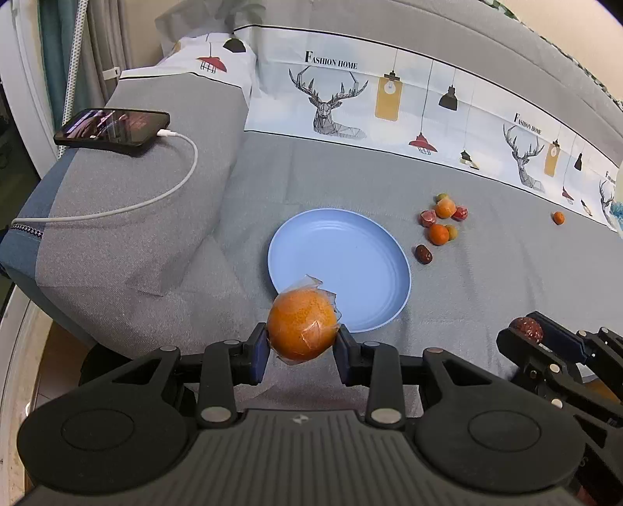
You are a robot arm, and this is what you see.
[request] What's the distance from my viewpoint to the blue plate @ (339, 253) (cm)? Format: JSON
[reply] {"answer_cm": 42.2}
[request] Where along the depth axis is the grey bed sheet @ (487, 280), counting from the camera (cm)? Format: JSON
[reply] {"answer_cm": 43.5}
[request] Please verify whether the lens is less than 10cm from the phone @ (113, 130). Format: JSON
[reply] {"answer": false}
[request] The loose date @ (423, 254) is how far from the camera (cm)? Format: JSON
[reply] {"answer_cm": 43.4}
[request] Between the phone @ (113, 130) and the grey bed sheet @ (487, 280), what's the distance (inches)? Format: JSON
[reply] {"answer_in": 23.8}
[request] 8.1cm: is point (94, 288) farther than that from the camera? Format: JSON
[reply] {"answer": true}
